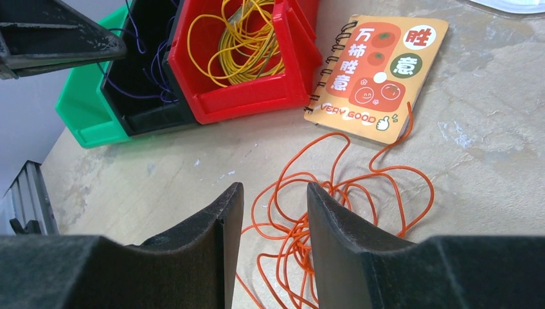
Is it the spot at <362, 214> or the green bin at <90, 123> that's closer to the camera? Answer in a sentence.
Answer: The closer one is the spot at <362, 214>.
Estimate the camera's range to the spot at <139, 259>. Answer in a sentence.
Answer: The spot at <139, 259> sits about 4.4 centimeters away.
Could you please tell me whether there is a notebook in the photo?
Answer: Yes, there is a notebook in the photo.
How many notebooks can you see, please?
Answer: There is one notebook in view.
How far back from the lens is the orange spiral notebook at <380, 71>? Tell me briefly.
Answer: Roughly 21.5 centimeters.
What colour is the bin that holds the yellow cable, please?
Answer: The bin holding the yellow cable is red.
